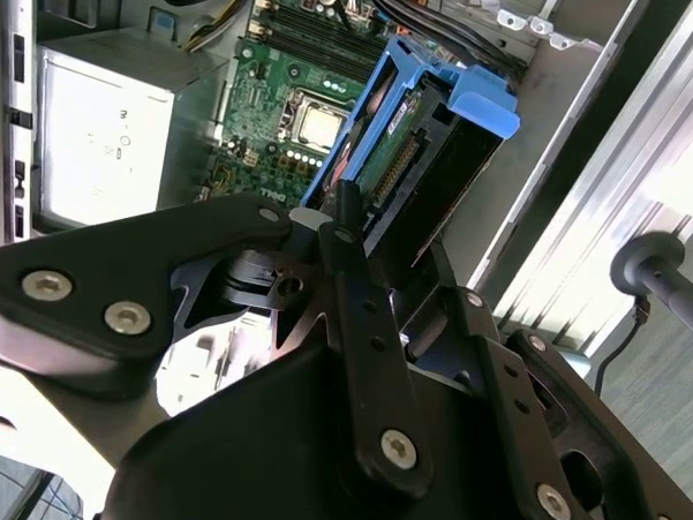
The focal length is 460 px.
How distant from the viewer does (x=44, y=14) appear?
264 millimetres

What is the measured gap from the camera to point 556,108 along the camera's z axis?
0.331 meters

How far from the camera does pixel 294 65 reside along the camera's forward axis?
1.319 ft

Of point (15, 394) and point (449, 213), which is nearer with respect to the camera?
point (15, 394)

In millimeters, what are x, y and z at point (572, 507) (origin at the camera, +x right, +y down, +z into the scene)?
(35, 38, 69)

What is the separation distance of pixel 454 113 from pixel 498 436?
0.274ft

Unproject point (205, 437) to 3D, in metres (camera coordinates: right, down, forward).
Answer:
(-0.019, 0.024, 0.062)

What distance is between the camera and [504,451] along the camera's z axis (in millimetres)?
75

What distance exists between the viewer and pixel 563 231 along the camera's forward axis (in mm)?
504

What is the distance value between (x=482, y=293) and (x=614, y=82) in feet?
0.521

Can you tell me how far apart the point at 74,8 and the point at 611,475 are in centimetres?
32.8

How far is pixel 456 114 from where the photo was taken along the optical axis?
0.403ft

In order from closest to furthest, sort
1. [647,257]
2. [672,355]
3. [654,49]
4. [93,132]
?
[654,49], [93,132], [647,257], [672,355]

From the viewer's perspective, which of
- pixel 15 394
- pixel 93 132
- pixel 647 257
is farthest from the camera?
pixel 647 257

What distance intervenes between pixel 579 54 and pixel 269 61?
25.0cm

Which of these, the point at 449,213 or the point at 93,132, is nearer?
the point at 449,213

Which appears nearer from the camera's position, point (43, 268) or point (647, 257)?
point (43, 268)

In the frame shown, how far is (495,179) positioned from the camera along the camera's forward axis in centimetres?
40.1

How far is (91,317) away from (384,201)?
0.090 m

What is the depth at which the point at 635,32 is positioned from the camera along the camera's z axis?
248 mm

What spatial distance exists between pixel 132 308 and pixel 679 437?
2517mm

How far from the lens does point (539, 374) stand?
11.1 centimetres

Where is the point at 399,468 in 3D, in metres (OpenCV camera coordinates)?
(0.007, 0.029, 0.062)
